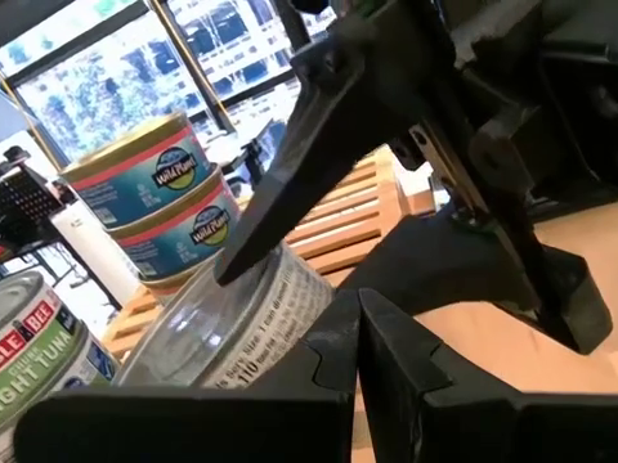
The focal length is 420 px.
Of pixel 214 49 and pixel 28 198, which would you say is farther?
pixel 214 49

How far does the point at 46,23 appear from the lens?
9.976ft

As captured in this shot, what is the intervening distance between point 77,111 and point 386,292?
12.507 feet

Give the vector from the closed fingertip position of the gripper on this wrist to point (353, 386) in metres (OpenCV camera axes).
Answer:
(-0.006, 0.003, -0.048)

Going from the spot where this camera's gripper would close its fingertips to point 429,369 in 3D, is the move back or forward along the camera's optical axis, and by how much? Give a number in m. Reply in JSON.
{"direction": "back", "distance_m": 0.045}

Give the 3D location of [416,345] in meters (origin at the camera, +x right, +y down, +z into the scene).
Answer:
(0.019, 0.020, 0.072)

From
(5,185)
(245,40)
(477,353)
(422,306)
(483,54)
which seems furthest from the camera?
(245,40)

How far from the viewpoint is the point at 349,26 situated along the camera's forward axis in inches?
4.35

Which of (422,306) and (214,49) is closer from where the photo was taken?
(422,306)

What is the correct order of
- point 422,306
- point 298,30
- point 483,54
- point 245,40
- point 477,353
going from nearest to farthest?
point 483,54
point 422,306
point 477,353
point 298,30
point 245,40

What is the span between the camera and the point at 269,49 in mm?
3010

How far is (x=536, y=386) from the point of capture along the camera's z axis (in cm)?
31.9

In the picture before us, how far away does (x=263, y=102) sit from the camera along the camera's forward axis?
3.160 meters

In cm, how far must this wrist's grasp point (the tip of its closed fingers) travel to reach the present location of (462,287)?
4.8

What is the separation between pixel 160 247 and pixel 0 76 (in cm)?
392.1

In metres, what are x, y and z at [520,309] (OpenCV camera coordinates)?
(0.079, 0.029, 0.152)

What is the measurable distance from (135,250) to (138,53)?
334.0cm

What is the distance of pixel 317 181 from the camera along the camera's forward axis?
0.117m

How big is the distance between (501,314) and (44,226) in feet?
7.482

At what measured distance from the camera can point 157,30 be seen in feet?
9.878

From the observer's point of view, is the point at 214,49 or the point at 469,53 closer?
the point at 469,53

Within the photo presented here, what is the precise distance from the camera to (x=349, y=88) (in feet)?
0.360

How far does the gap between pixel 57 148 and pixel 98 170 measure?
377.9 centimetres

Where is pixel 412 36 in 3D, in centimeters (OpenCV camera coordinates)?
(2.7, -5.0, 10.7)

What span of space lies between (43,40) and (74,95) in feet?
1.349

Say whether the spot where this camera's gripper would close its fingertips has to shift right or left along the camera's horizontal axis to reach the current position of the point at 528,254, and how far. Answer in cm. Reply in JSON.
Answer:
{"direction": "right", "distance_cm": 5.8}

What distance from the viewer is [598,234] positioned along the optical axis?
42.5 cm
